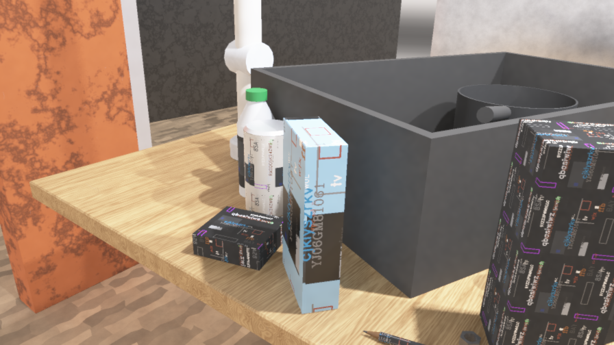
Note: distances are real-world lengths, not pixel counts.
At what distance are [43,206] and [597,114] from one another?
58.93 inches

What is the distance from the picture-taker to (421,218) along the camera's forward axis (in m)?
0.428

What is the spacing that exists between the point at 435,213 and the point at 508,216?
0.074 meters

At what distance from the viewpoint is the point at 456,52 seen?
1751mm

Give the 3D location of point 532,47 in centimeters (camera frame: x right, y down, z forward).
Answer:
(78.3, -43.5, 158.6)

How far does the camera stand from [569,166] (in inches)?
12.07

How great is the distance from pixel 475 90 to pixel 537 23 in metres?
0.860

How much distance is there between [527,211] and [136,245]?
0.430 m

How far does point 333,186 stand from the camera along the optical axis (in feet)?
1.286

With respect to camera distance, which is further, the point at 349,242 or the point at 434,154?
the point at 349,242

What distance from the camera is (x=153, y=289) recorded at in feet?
5.423

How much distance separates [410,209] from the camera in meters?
0.438

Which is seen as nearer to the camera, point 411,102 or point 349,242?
point 349,242

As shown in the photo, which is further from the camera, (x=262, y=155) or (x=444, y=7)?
(x=444, y=7)

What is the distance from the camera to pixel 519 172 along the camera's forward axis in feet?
1.170

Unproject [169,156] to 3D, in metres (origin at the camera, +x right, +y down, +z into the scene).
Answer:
(-0.249, -0.029, 0.827)

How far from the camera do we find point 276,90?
65.0 centimetres
